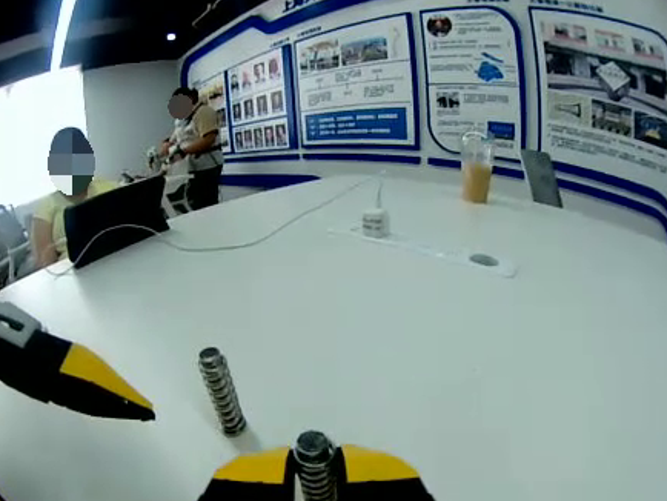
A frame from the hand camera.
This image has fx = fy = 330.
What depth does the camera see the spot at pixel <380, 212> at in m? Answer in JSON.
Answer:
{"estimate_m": 0.47}
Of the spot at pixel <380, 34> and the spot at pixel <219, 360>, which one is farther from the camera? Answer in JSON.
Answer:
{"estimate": "spot at pixel <380, 34>"}
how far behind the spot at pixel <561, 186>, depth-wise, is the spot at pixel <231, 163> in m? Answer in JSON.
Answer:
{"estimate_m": 2.23}
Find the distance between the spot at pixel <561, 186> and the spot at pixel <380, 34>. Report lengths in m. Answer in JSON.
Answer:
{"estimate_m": 1.65}
